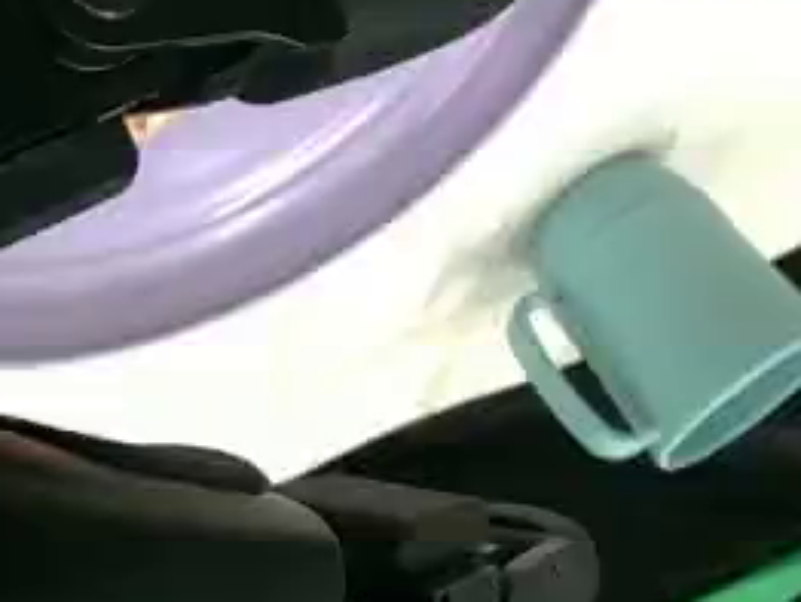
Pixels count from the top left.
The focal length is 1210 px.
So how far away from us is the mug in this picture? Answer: 41 cm.
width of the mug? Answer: 11 cm.
